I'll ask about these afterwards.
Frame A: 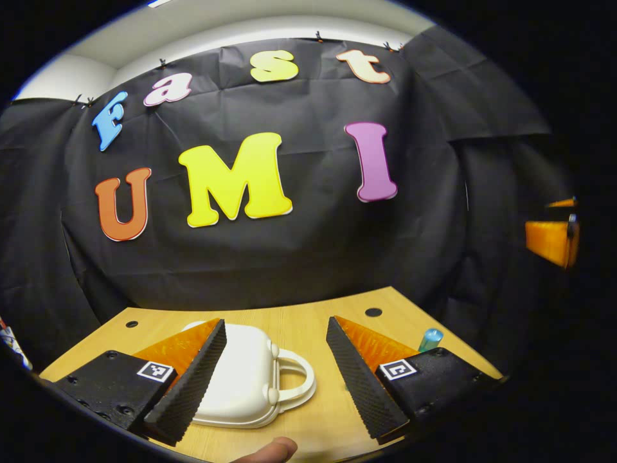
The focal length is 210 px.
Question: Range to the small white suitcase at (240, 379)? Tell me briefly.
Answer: I'd estimate 17.5 cm.

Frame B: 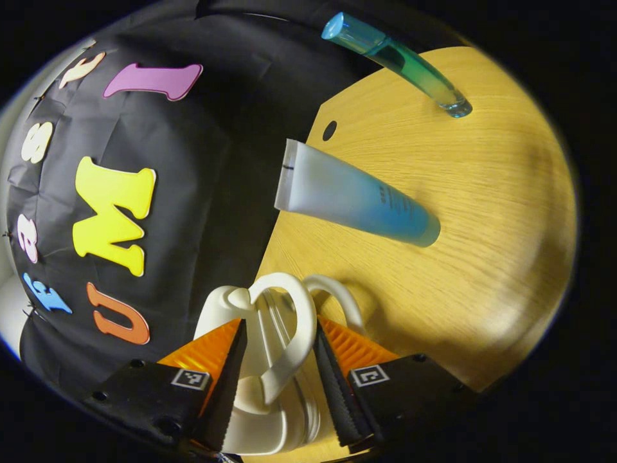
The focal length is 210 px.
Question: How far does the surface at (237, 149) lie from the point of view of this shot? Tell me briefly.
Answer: That's 41.4 cm.

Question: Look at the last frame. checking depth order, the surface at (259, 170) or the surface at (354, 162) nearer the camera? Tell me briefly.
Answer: The surface at (354, 162) is nearer.

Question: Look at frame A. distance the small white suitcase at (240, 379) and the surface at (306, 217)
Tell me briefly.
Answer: Approximately 47.9 cm.

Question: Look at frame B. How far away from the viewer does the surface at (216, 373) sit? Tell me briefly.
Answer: Roughly 6.1 cm from the viewpoint.

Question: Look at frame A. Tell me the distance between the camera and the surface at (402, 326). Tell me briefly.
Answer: It's 43.8 cm away.

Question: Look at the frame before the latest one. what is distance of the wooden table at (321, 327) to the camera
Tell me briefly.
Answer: Roughly 48.7 cm.

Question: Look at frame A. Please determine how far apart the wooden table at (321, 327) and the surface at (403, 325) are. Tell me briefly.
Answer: Around 22.3 cm, point to point.

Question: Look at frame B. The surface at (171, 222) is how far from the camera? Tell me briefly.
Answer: That's 40.0 cm.

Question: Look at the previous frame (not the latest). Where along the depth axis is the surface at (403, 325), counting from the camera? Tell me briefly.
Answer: It's roughly 44.6 cm from the lens.

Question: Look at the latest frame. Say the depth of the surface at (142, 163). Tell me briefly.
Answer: Close to 33.2 cm.

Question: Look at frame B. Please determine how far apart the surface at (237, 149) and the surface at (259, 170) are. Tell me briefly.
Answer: Just about 7.8 cm.

